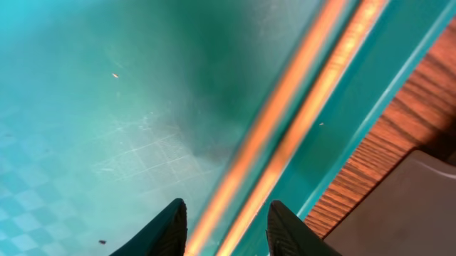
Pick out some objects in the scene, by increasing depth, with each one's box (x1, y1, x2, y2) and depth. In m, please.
1. orange wooden stick: [217, 0, 388, 256], 0.091 m
2. orange wooden stick: [186, 0, 346, 255], 0.107 m
3. teal board: [0, 0, 319, 256], 0.108 m

